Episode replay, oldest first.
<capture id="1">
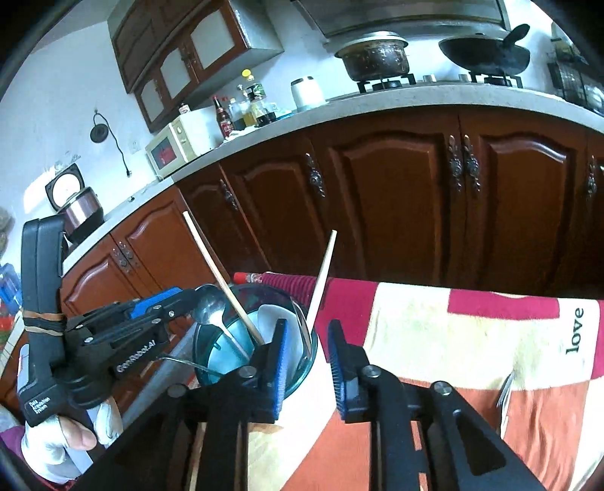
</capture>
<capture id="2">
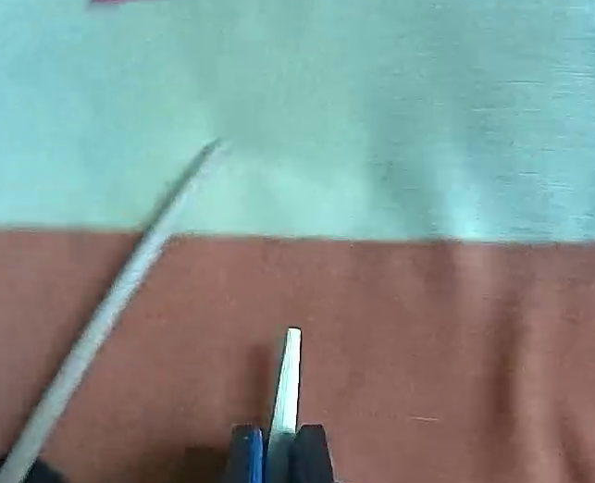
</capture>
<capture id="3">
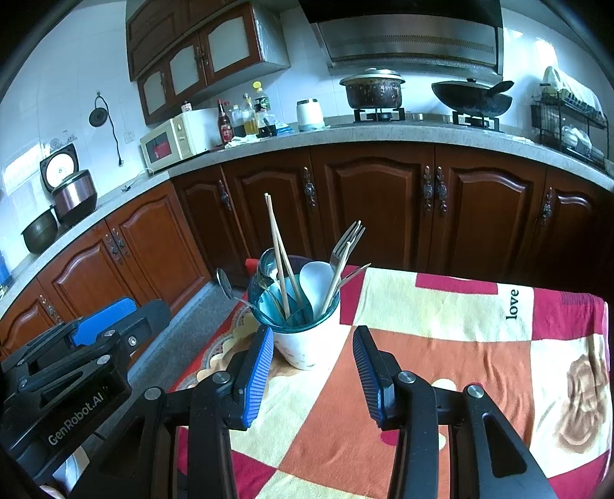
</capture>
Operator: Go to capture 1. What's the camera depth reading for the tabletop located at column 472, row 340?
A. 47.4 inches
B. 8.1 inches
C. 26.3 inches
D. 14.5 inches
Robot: B.
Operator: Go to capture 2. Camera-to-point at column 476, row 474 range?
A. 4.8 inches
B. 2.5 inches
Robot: A.
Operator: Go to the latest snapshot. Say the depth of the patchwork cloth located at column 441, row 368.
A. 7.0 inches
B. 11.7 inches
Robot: B.
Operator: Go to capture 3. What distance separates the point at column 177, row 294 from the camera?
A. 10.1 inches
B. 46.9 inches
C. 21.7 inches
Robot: B.
